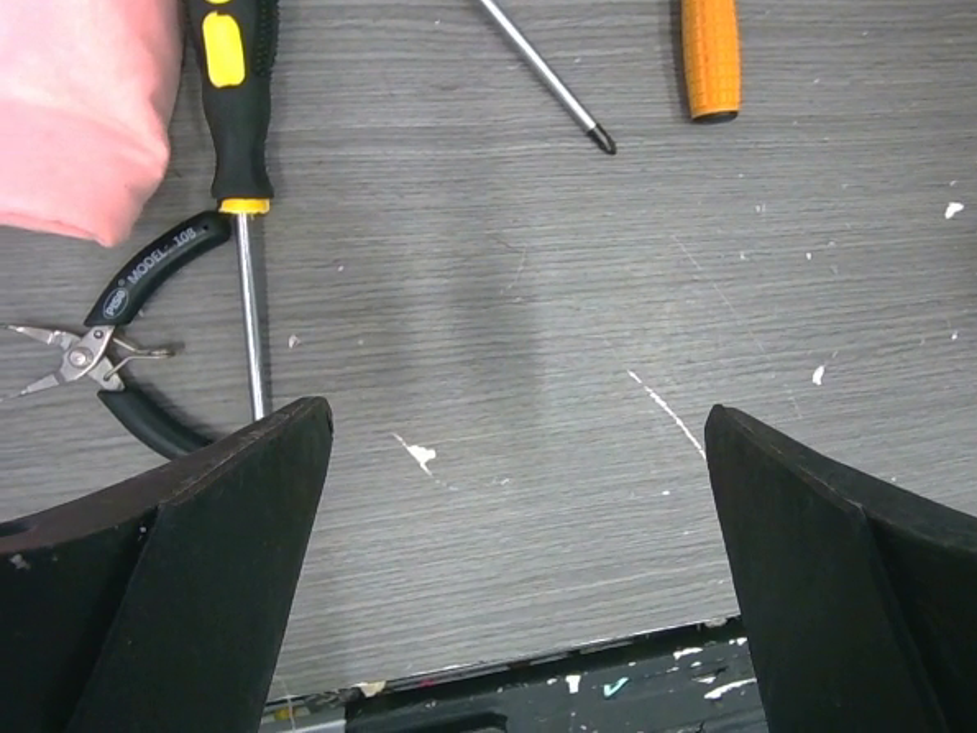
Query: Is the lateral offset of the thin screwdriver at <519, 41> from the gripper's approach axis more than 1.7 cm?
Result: no
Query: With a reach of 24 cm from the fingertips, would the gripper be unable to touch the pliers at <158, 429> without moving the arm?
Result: no
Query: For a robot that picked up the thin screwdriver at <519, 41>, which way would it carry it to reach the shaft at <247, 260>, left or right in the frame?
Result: left
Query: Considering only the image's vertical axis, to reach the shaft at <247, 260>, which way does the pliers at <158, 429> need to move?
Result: up
